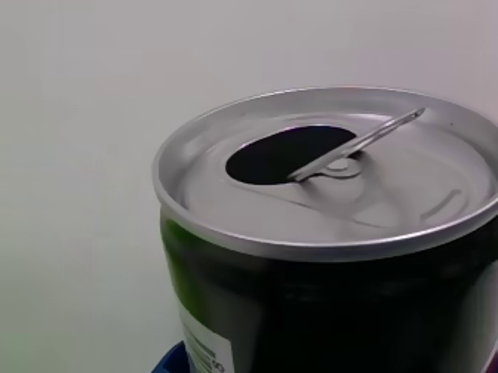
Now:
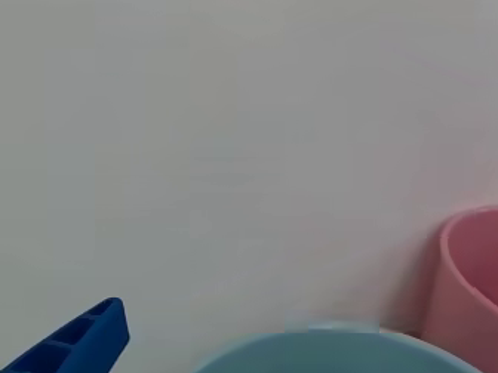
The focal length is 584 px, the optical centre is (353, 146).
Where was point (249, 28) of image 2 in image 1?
[311, 15]
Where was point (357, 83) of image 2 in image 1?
[384, 58]
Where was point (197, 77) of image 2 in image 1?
[279, 46]
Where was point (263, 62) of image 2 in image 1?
[320, 39]
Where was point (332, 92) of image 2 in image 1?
[367, 63]
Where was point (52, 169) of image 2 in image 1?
[193, 99]
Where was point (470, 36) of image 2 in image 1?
[466, 28]
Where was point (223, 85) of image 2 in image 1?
[294, 52]
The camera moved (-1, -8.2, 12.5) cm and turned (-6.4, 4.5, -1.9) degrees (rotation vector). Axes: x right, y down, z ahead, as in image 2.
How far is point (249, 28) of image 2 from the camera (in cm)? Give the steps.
In image 1: (311, 15)
Lens distortion: small
Without the rotation = (311, 15) rotated by (6.4, -4.5, 1.9) degrees = (268, -59)
Parallax in y = -59 - 28 = -87 px
Pixels from centre = -59 - 146 = -205 px
Depth = (focal length · move down - pixels from centre · move ahead) / parallax = (584 · (-8.2) - (-205) · 12.5) / (-87) = (-4788.8 - (-2562.5)) / (-87) = -2226.3 / (-87) = 25.6 cm
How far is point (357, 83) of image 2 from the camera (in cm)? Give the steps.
In image 1: (384, 58)
Lens distortion: small
Without the rotation = (384, 58) rotated by (6.4, -4.5, 1.9) degrees = (342, -10)
Parallax in y = -10 - 83 = -93 px
Pixels from centre = -10 - 146 = -156 px
Depth = (focal length · move down - pixels from centre · move ahead) / parallax = (584 · (-8.2) - (-156) · 12.5) / (-93) = (-4788.8 - (-1950)) / (-93) = -2838.8 / (-93) = 30.5 cm
